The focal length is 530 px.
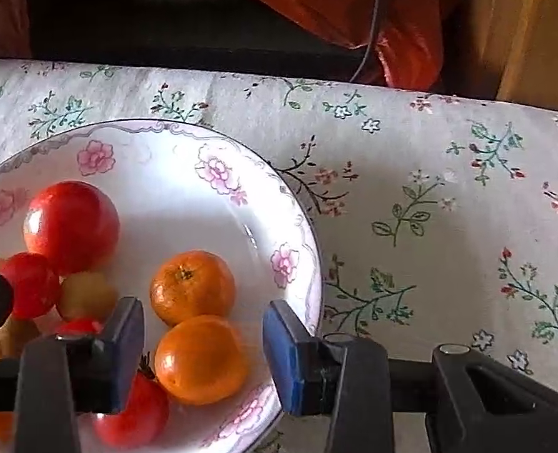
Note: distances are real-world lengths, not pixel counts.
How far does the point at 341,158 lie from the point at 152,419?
157 millimetres

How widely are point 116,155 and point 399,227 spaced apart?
140mm

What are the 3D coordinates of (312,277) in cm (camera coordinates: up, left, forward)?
(-1.9, -1.2, 19.4)

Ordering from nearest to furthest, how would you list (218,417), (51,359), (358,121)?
(51,359)
(218,417)
(358,121)

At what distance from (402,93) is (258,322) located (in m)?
0.156

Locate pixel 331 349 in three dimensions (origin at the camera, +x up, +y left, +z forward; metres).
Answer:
(-0.024, -0.010, 0.101)

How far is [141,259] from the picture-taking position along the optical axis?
0.762 ft

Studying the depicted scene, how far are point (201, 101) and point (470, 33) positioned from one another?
0.227 metres

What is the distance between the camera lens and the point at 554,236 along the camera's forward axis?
0.745ft

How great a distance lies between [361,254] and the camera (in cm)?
23.5

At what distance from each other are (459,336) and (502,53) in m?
0.238

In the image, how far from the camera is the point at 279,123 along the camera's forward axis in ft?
0.933

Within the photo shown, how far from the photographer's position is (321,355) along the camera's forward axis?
0.104 m

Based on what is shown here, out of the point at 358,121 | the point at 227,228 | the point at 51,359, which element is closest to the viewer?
the point at 51,359

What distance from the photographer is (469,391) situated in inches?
3.08

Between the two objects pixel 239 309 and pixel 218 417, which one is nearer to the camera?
pixel 218 417

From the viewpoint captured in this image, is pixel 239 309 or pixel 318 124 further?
pixel 318 124

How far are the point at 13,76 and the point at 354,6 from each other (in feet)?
0.813

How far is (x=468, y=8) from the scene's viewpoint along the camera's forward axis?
0.384m

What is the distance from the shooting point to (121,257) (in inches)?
9.17

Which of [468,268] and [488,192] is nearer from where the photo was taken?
[468,268]

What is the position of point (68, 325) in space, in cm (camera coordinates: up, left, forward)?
(-3.9, 8.0, 19.2)

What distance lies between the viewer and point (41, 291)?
0.193 m
